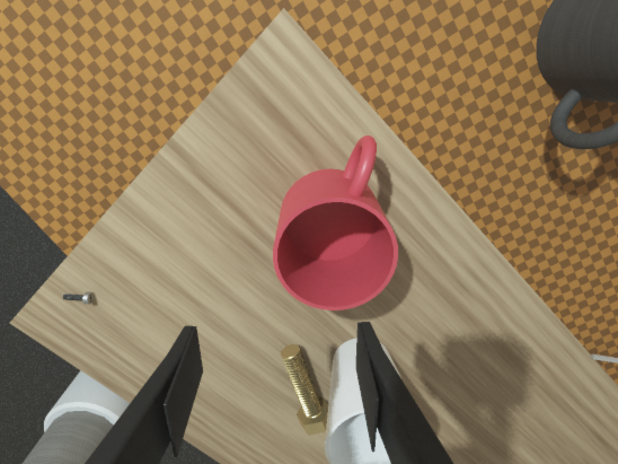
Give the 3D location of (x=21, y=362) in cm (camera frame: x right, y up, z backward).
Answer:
(-108.9, -49.6, -146.7)

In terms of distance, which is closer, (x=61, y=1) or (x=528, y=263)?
(x=61, y=1)

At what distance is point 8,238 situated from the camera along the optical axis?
4.167 ft

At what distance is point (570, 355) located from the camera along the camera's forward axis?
1.281 feet

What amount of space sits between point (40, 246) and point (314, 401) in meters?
1.27

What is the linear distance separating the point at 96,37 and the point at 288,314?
0.27 metres

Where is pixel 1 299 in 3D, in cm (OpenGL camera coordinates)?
(-108.3, -23.9, -136.0)

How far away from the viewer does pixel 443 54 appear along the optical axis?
28.7cm

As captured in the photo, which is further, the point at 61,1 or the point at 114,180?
the point at 114,180

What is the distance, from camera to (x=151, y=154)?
314mm

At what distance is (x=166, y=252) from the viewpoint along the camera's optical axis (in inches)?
13.62

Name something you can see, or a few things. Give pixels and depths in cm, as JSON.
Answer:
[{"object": "mug", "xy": [335, 236], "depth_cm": 33.6}, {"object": "bolt", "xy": [305, 392], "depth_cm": 37.8}, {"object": "cup", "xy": [353, 431], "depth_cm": 35.2}]

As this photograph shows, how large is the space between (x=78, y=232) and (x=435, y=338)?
345 millimetres

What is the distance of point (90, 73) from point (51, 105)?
42 mm

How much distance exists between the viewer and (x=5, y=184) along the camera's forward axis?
1.062 ft

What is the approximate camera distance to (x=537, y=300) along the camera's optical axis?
36.6cm

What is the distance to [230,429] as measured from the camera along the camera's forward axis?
0.43m
